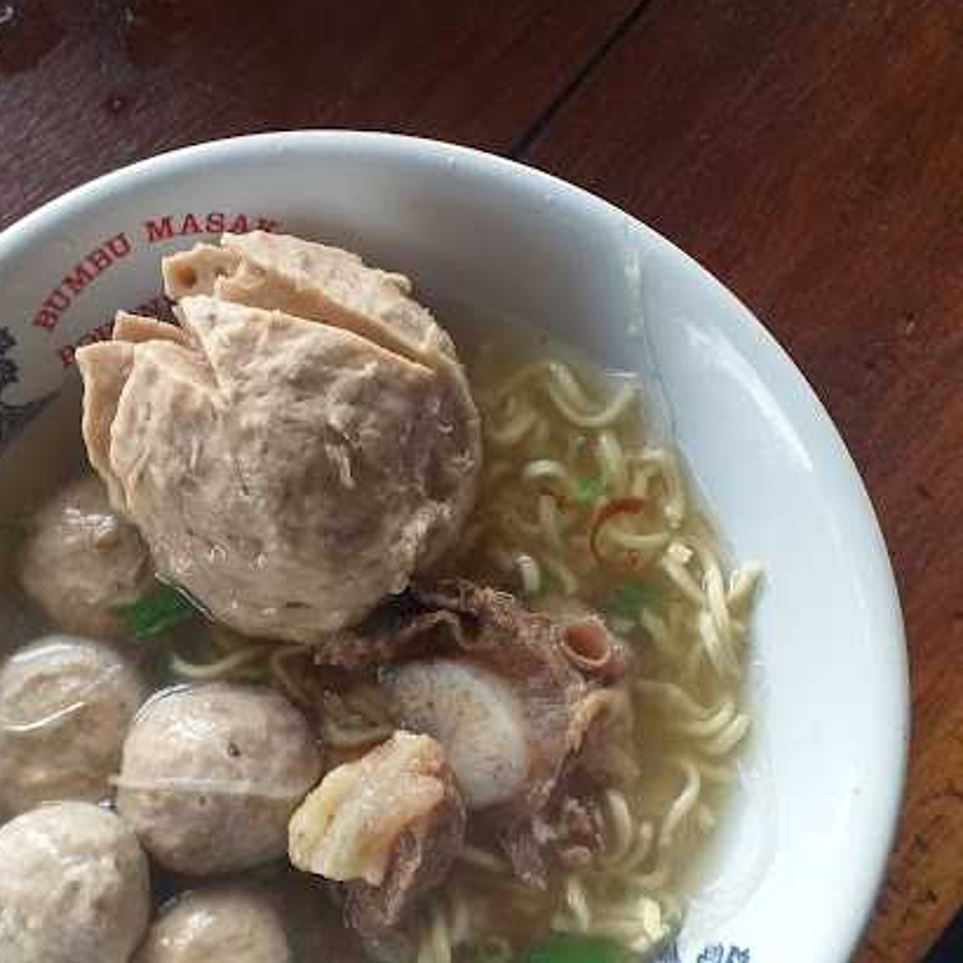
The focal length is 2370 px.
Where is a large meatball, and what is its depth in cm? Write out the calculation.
Position in the image: (285, 433)
Opposite edges: (167, 259), (402, 588)
Span in the image = √((402 − 167)² + (588 − 259)²) = 404 px
Real span ≈ 6.3 cm
Depth = focal length × real span ÷ span in the image = 2370 × 6.3 ÷ 404 = 37.0 cm
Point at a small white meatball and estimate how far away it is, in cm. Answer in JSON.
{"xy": [55, 903], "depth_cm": 37.1}
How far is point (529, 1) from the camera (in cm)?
43.6
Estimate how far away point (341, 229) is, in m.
0.393
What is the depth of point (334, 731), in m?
0.399
